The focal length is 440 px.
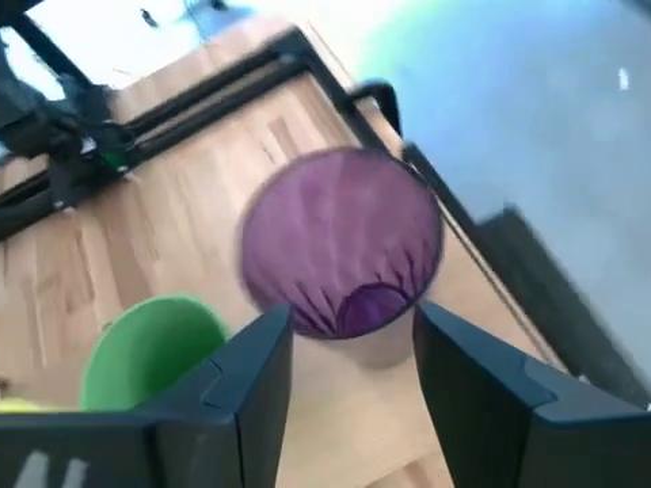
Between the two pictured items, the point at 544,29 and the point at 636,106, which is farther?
the point at 544,29

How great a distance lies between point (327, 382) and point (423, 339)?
237 mm

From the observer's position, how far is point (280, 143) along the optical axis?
616 millimetres

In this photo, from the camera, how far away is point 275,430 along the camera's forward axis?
0.276 feet

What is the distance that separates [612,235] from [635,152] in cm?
31.0

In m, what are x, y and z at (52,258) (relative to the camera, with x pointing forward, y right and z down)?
(0.621, -0.395, 0.021)

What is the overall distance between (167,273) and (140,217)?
108 millimetres

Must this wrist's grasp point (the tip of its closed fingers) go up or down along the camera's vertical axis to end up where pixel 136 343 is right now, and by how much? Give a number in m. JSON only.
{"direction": "down", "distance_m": 0.037}

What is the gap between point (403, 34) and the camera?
1849 mm

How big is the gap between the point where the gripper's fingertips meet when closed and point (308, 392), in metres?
0.229

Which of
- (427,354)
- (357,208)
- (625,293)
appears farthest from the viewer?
(625,293)

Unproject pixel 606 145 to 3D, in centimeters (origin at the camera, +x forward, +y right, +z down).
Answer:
(140.8, 90.0, -31.5)

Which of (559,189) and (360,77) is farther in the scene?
(559,189)

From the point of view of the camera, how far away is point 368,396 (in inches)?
12.12

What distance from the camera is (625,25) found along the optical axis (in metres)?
1.606

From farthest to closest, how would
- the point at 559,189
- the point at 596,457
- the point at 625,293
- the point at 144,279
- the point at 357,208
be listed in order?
the point at 559,189 > the point at 625,293 > the point at 144,279 > the point at 357,208 > the point at 596,457

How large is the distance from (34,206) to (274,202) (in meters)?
0.595

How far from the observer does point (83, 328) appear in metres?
0.559

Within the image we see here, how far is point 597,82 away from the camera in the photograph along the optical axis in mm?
1525

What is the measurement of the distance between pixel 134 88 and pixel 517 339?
0.713 meters

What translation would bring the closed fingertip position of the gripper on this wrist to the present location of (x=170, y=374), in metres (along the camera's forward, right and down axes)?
(0.162, -0.106, 0.063)

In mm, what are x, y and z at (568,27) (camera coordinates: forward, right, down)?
(1662, 920, -819)

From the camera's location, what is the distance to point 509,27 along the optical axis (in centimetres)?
173.4

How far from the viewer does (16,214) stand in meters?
0.642

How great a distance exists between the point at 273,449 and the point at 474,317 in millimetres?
257

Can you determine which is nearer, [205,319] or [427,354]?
[427,354]

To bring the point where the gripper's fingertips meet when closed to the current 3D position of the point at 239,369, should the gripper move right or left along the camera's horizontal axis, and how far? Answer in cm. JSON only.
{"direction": "left", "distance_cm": 2.2}
